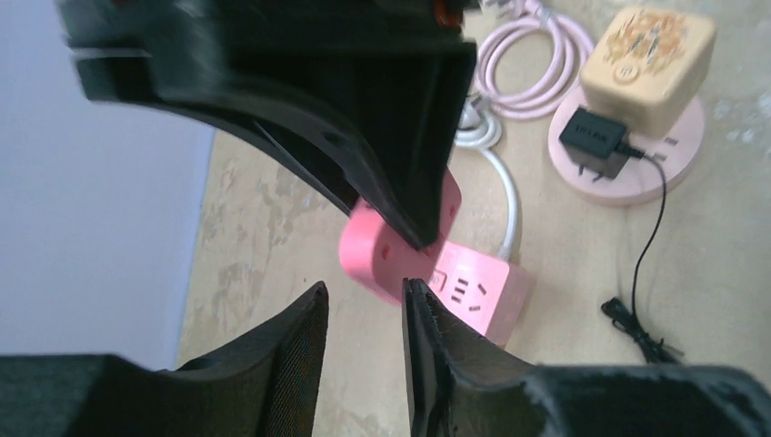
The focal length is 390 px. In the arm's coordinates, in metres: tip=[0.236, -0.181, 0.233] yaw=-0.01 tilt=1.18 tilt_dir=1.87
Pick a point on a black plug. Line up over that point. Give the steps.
Black plug: at (593, 137)
Spot straight below the gripper: (378, 286)
Gap right in the image ≈ 0.065 m
Gap up in the image ≈ 0.103 m
Image right, in the arm's axes = (cos(yaw), sin(yaw)) = (cos(-0.01), sin(-0.01)) = (1.000, -0.010)
Image up, in the arm's axes = (-sin(yaw), cos(yaw)) = (0.010, 1.000)
Move = gap right × image right + gap up × image up = 0.065 × (1.000, -0.010) + 0.103 × (0.010, 1.000) = (0.066, 0.102) m
New position = tip + move = (0.236, -0.181) + (0.066, 0.102) = (0.302, -0.079) m
Length of the move = √(0.066² + 0.102²) = 0.121 m
Already lined up (within 0.02 m)? 0.121 ≥ 0.02, so no
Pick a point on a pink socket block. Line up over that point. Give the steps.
Pink socket block: at (483, 286)
Spot straight below the gripper: (378, 286)
Gap right in the image ≈ -0.010 m, after correcting for the viewing angle (in raw pixels, the point is right of the landing spot)
Gap up in the image ≈ 0.009 m
Image right, in the arm's axes = (cos(yaw), sin(yaw)) = (cos(-0.01), sin(-0.01)) = (1.000, -0.010)
Image up, in the arm's axes = (-sin(yaw), cos(yaw)) = (0.010, 1.000)
Move = gap right × image right + gap up × image up = -0.010 × (1.000, -0.010) + 0.009 × (0.010, 1.000) = (-0.010, 0.009) m
New position = tip + move = (0.236, -0.181) + (-0.010, 0.009) = (0.226, -0.172) m
Length of the move = √((-0.010)² + 0.009²) = 0.013 m
Already lined up (within 0.02 m)? 0.013 < 0.02, so yes
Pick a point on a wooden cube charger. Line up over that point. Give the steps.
Wooden cube charger: at (644, 72)
Spot straight below the gripper: (378, 286)
Gap right in the image ≈ 0.098 m
Gap up in the image ≈ 0.132 m
Image right, in the arm's axes = (cos(yaw), sin(yaw)) = (cos(-0.01), sin(-0.01)) = (1.000, -0.010)
Image up, in the arm's axes = (-sin(yaw), cos(yaw)) = (0.010, 1.000)
Move = gap right × image right + gap up × image up = 0.098 × (1.000, -0.010) + 0.132 × (0.010, 1.000) = (0.099, 0.131) m
New position = tip + move = (0.236, -0.181) + (0.099, 0.131) = (0.335, -0.050) m
Length of the move = √(0.099² + 0.131²) = 0.164 m
Already lined up (within 0.02 m)? 0.164 ≥ 0.02, so no
